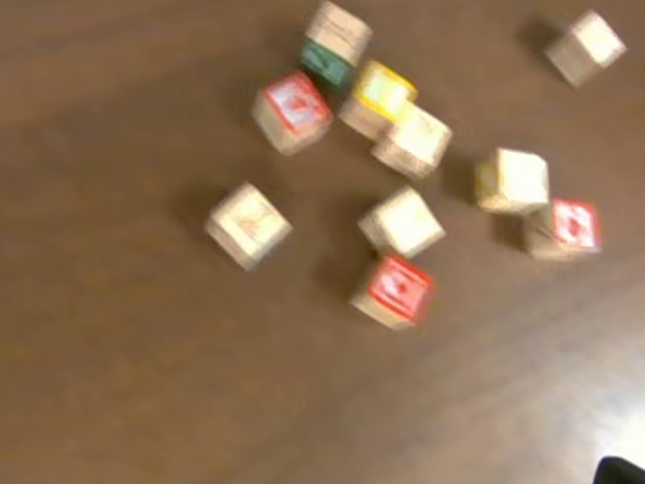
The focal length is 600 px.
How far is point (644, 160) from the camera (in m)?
0.446
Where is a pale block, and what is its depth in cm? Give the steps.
Pixel: (512, 173)
Edge pixels: (477, 180), (547, 180)
Size in pixels = 547 - 477 = 70 px
True size ≈ 4.4 cm
Depth = focal length * true size / size in pixels = 600 * 4.4 / 70 = 37.7 cm
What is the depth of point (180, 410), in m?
0.334
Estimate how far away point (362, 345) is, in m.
0.366
